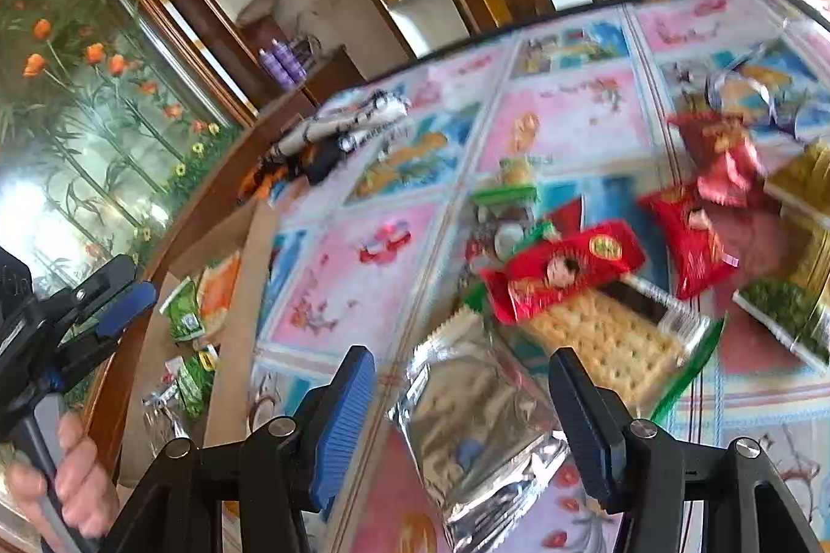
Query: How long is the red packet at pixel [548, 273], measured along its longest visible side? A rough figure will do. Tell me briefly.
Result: 67 mm.
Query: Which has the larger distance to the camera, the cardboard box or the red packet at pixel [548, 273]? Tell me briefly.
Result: The cardboard box is farther.
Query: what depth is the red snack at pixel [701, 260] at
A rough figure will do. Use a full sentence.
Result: The camera is 138 mm from the red snack at pixel [701, 260].
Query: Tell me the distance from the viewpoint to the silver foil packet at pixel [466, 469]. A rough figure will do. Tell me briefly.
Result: About 120 mm.
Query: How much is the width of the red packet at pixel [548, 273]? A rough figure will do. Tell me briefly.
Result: Approximately 24 mm.
